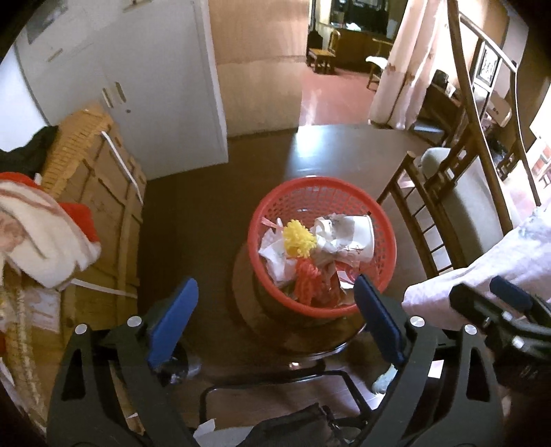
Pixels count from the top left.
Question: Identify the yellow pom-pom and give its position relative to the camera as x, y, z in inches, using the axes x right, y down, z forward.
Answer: (1.3, 1.1, 11.4)

